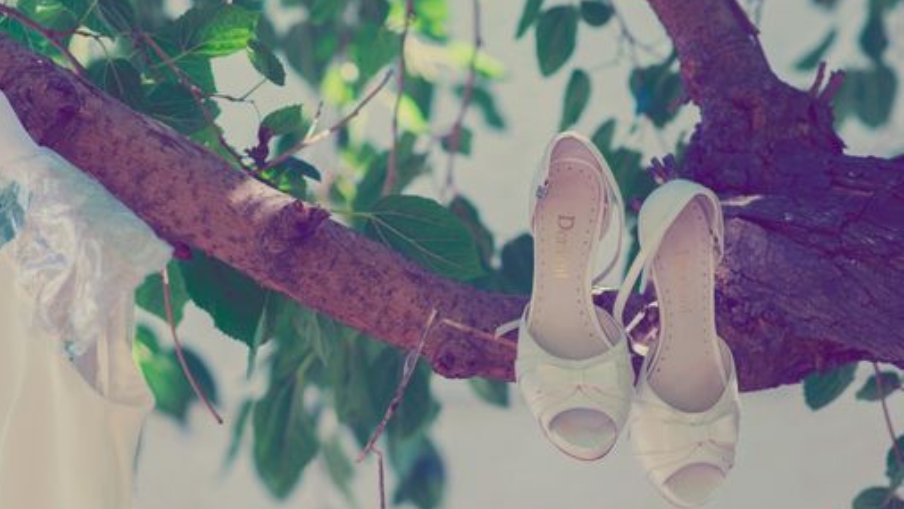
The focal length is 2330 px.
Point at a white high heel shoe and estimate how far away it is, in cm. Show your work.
Location: (683, 349)
Endpoints: (676, 181), (690, 506)
Size in the image = √((690 - 676)² + (506 - 181)²) = 325 px
Real size ≈ 21.6 cm
Distance = focal length · real size / size in the image = 2330 · 21.6 / 325 = 154.9 cm
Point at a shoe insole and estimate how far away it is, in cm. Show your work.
Location: (567, 258)
Endpoints: (563, 356), (570, 143)
Size in the image = √((570 - 563)² + (356 - 143)²) = 213 px
Real size ≈ 14.3 cm
Distance = focal length · real size / size in the image = 2330 · 14.3 / 213 = 156.4 cm
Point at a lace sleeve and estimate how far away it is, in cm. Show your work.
Location: (70, 243)
Endpoints: (11, 163), (115, 304)
Size in the image = √((115 - 11)² + (304 - 163)²) = 175 px
Real size ≈ 10.7 cm
Distance = focal length · real size / size in the image = 2330 · 10.7 / 175 = 142.5 cm
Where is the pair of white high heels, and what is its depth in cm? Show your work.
Location: (599, 343)
Endpoints: (574, 133), (678, 504)
Size in the image = √((678 - 574)² + (504 - 133)²) = 385 px
Real size ≈ 25.7 cm
Distance = focal length · real size / size in the image = 2330 · 25.7 / 385 = 155.5 cm
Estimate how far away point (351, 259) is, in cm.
154.7
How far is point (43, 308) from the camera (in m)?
1.430
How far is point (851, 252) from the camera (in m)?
1.499
